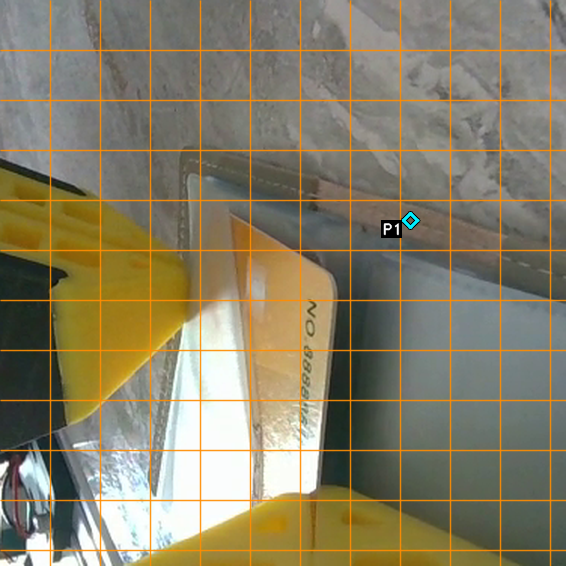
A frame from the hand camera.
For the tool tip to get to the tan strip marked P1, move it 0.016 meters right, 0.042 meters up and 0.023 meters forward.
